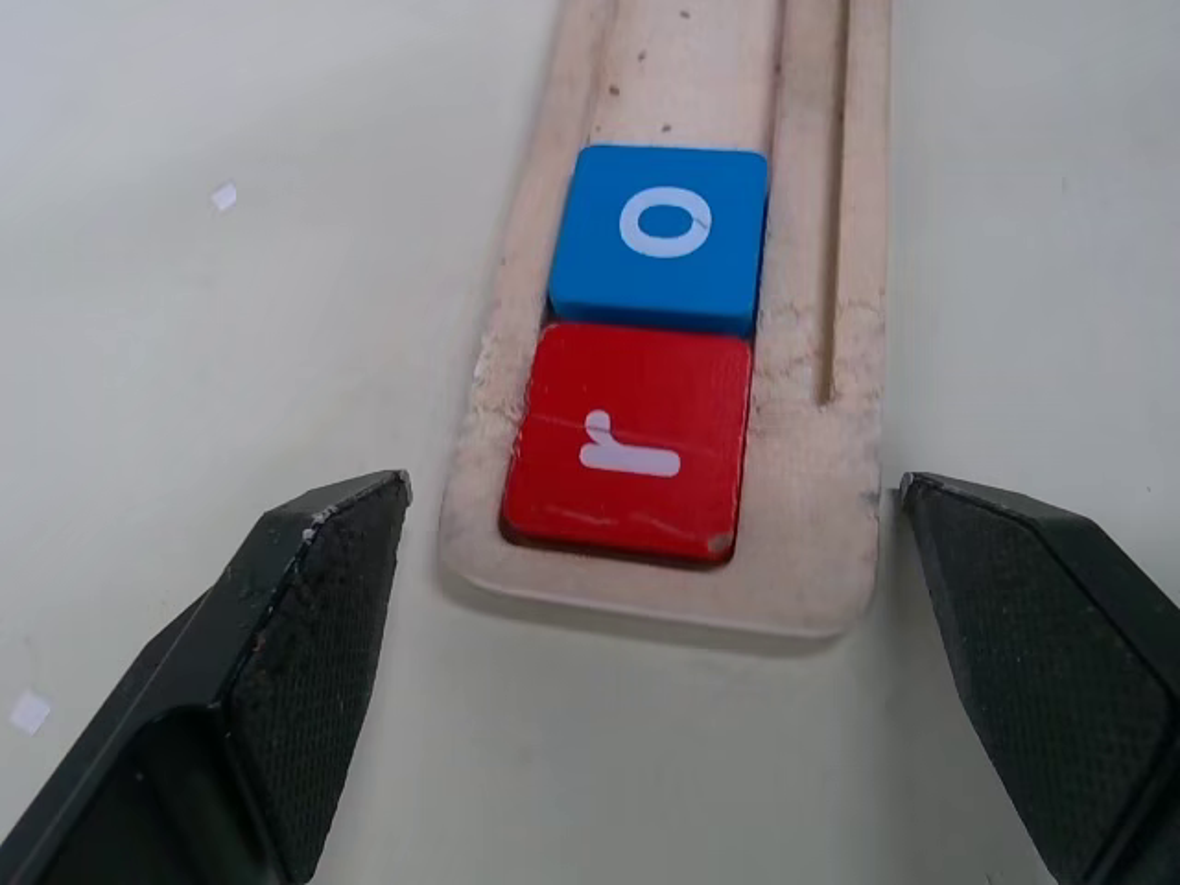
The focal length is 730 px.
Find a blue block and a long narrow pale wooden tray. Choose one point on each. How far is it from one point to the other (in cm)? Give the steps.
Blue block: at (660, 225), depth ≈ 10.8 cm
Long narrow pale wooden tray: at (780, 78), depth ≈ 12.3 cm
Offset across the image ≈ 3.7 cm
Depth offset = 12.3 − 10.8 = 1.5 cm
Total distance = √(offset across the image² + depth offset²) = √(3.7² + 1.5²) = 4.0 cm
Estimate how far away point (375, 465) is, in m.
0.110
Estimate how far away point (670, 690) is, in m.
0.094
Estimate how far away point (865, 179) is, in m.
0.110
